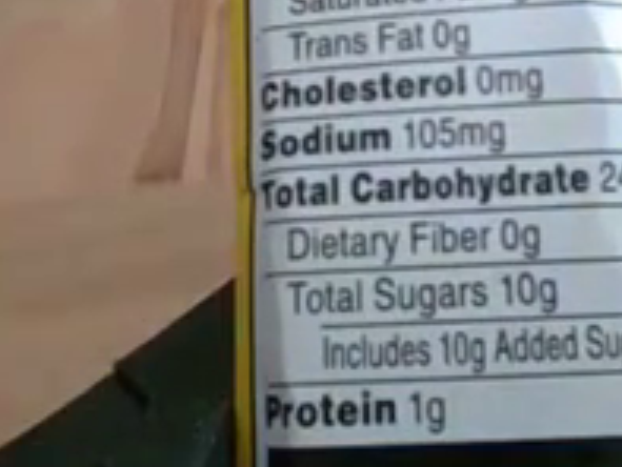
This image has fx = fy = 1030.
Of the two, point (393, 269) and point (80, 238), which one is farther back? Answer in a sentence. Point (80, 238), it's more distant.
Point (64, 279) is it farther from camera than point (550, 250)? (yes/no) Yes
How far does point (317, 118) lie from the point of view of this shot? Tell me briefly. About 0.077 m.
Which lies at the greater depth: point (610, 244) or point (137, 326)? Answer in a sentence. Point (137, 326), it's more distant.
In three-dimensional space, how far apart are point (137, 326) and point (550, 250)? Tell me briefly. Best guess: 0.146 m.
